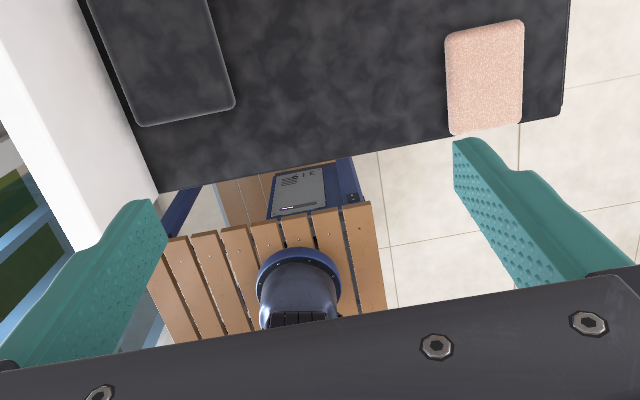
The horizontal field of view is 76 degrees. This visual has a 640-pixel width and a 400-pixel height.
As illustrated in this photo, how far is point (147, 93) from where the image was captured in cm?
68.5

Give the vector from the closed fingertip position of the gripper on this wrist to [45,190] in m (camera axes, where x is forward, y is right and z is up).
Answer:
(0.400, -0.364, 0.010)

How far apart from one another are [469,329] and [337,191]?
1.004m

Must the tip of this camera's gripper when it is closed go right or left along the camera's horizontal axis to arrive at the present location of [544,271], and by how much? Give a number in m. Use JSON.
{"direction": "right", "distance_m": 0.055}

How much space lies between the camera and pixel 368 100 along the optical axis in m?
0.733

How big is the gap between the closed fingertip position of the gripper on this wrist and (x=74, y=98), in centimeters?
57.4

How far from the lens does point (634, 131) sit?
173.7 cm

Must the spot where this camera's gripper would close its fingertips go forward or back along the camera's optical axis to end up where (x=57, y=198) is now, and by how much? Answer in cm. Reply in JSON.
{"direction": "forward", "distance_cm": 40.6}

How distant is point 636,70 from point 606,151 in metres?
0.340

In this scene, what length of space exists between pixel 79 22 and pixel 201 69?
194 mm

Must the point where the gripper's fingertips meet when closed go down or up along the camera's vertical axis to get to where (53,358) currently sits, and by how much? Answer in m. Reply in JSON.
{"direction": "down", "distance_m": 0.039}

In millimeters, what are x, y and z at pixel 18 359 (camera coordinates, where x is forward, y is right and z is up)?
(89, -66, -35)

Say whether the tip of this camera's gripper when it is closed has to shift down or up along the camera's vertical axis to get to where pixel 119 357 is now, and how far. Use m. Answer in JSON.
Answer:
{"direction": "down", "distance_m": 0.029}

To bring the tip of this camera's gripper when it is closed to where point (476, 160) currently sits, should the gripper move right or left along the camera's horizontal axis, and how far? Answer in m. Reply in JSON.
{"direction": "right", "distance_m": 0.055}

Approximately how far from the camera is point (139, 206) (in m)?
0.146

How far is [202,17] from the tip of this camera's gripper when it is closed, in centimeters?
58.7

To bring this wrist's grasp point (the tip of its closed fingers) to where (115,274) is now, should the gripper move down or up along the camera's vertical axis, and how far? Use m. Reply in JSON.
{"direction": "down", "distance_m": 0.025}

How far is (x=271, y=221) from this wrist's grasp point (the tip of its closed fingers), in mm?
773

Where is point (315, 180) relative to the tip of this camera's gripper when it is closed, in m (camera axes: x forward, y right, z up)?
(0.990, -0.006, 0.052)

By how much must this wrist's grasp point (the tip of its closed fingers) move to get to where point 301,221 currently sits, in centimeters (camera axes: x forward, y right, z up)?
(75.9, -3.5, -5.1)
